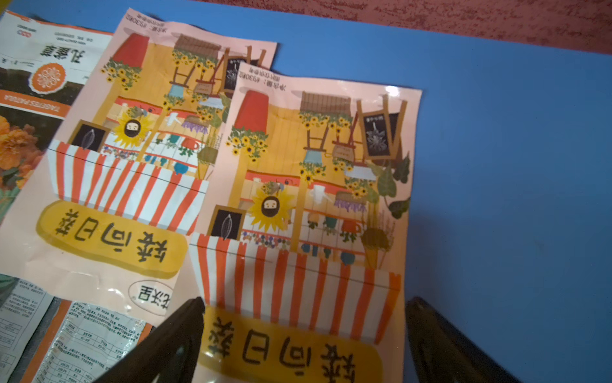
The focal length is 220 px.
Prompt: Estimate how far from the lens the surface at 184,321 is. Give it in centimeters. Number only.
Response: 8.1

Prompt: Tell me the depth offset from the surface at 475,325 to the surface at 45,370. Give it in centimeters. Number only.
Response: 12.1

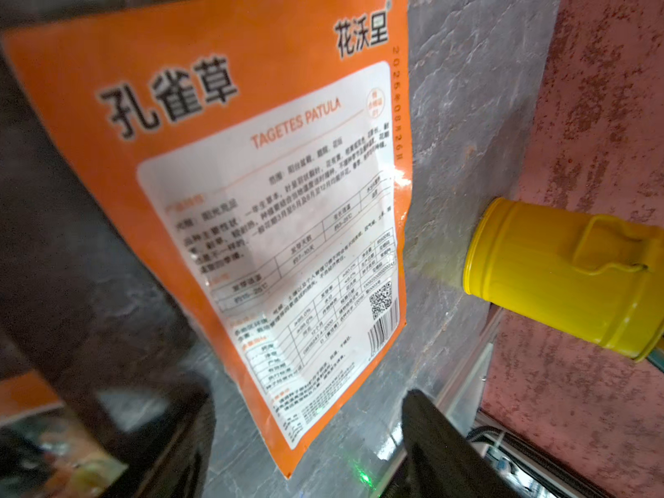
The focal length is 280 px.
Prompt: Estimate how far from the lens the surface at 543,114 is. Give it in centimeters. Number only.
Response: 33.0

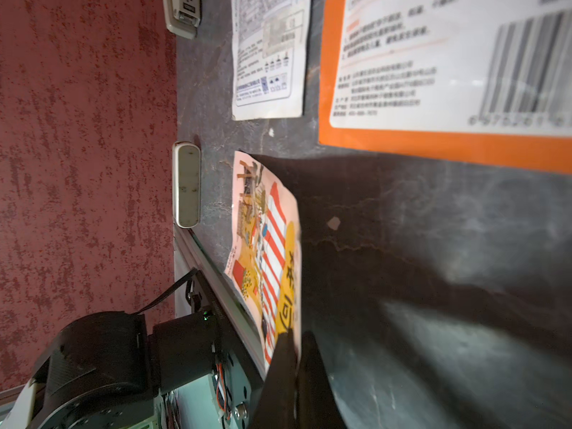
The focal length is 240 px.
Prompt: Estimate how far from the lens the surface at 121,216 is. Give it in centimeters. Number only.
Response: 47.9

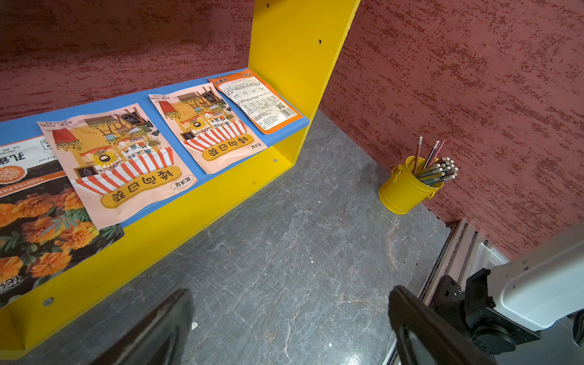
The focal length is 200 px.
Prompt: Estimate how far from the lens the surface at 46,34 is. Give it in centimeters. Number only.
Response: 34.6

